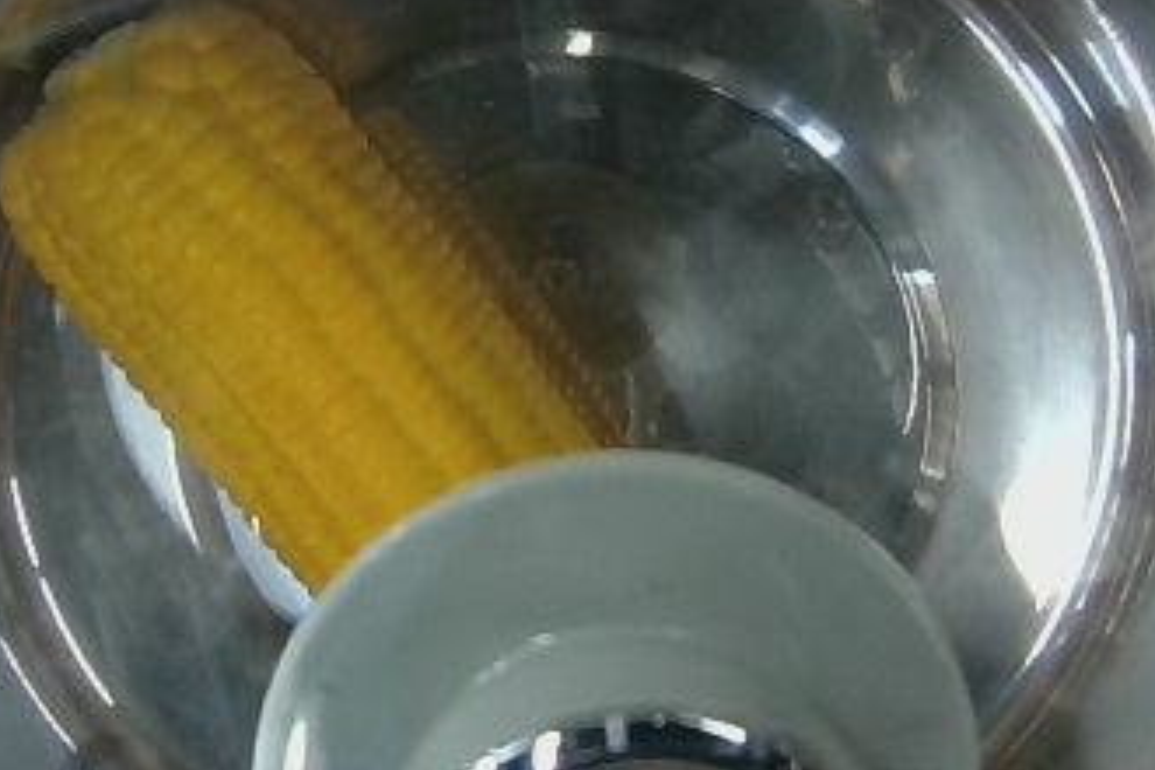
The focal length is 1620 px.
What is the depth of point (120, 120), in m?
0.216
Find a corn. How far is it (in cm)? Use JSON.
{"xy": [341, 348], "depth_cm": 22.2}
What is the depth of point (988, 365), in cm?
27.1
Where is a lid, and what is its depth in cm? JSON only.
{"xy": [995, 120], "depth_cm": 25.4}
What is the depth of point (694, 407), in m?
0.280
